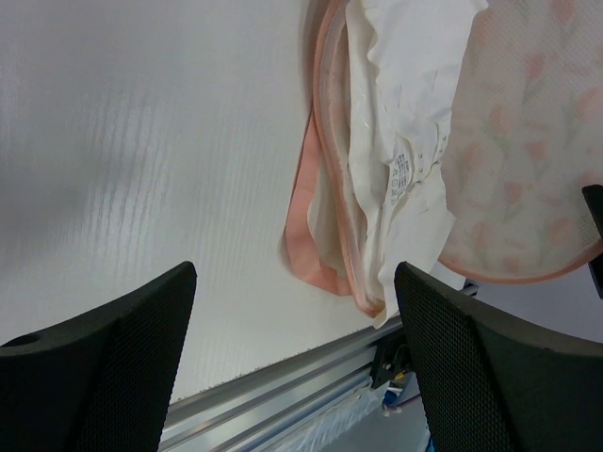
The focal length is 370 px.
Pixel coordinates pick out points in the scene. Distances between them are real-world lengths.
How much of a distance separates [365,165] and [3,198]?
21.2 cm

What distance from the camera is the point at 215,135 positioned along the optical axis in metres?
0.202

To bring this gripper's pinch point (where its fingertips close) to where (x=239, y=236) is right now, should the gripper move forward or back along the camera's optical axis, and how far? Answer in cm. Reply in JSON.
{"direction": "forward", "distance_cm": 8.7}

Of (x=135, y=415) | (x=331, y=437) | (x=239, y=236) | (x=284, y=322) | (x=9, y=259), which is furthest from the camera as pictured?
(x=331, y=437)

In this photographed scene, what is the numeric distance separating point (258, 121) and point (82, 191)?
0.104m

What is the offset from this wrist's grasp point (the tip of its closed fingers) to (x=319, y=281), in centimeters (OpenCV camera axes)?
(1.7, 2.5, 15.1)

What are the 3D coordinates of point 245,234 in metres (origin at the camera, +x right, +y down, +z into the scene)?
(-0.037, 0.004, 0.239)

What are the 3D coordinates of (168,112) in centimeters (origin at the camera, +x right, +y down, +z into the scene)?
(-6.5, -5.6, 17.9)

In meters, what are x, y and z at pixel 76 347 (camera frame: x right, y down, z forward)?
(-0.043, 0.023, 0.070)

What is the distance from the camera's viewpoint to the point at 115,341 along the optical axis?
84 millimetres

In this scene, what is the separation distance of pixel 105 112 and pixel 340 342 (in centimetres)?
30.5

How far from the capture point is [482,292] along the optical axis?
2.519ft

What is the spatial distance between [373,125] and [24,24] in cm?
20.0

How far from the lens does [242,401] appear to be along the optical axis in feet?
0.940

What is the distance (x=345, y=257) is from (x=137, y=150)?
17.3cm

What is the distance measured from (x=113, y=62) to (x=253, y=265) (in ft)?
0.475

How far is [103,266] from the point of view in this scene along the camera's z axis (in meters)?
0.177

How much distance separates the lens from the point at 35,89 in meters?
0.138

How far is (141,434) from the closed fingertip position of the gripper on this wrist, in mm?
75

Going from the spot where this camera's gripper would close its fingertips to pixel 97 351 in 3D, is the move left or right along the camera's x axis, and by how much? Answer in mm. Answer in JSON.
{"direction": "left", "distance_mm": 39}

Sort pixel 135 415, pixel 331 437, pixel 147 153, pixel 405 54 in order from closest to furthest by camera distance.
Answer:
pixel 135 415
pixel 147 153
pixel 405 54
pixel 331 437

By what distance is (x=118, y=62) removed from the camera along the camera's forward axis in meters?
0.156

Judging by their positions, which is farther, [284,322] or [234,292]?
[284,322]

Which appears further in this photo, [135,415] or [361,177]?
[361,177]

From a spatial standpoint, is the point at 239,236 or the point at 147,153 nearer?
the point at 147,153

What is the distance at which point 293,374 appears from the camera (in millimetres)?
330

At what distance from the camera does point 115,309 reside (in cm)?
9.5
